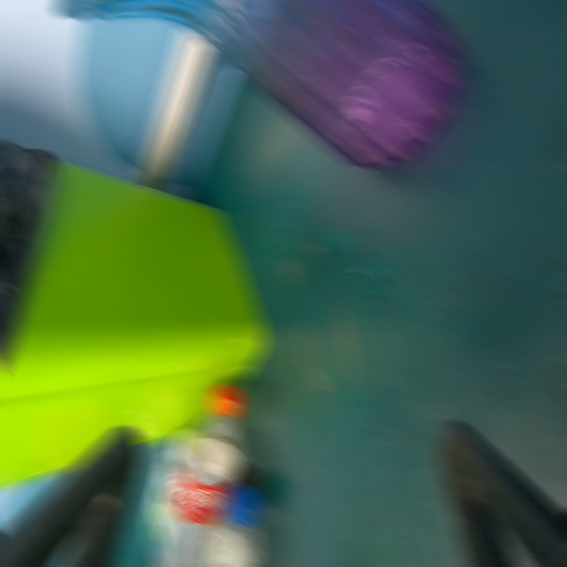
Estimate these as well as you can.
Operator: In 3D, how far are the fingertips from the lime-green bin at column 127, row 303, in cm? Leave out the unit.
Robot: 22.6
